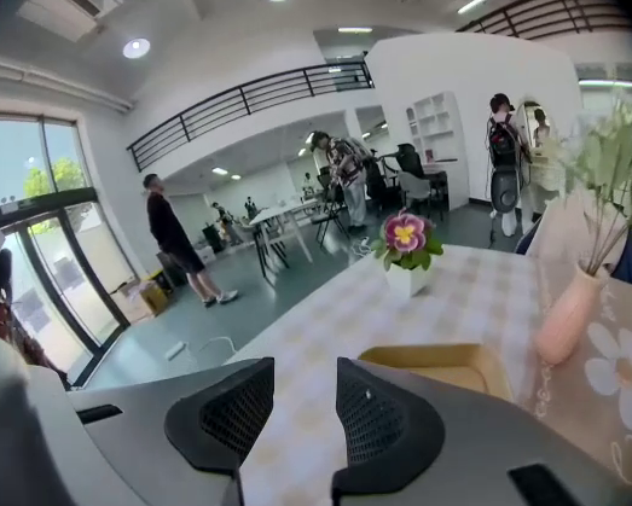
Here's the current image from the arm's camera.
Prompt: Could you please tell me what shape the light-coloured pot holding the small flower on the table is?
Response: The pot is roughly cube-shaped, with flat sides.

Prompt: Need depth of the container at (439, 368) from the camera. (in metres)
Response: 0.18m

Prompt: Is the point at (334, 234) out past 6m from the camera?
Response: nope

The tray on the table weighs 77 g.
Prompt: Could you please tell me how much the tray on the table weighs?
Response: The tray weighs 77 g.

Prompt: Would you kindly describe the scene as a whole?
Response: This is a bright indoor space with white walls, a dark greenish floor, glass doors on the left and a railed upper level. Several people are standing around the room near tables and chairs. In the foreground, a gripper reaches over a covered table that holds a potted flower, a tray and a vase.

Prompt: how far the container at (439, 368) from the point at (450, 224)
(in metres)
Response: 2.72m

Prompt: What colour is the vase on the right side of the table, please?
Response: The vase is a peachy pink.

